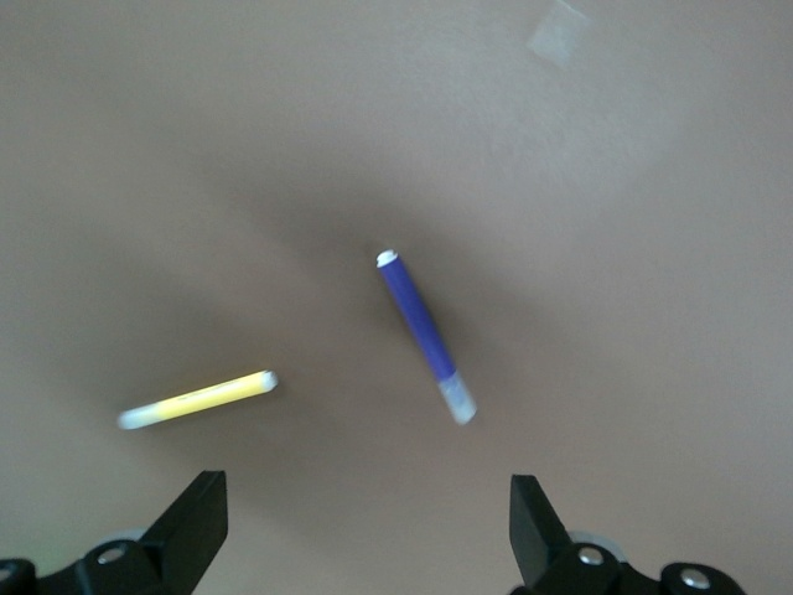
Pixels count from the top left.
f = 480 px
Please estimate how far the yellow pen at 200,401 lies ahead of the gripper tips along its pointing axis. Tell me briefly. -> About 7.9 in, forward only.
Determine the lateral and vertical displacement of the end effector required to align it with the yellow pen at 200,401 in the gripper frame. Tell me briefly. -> Shift 5.7 in to the left and 1.2 in down.
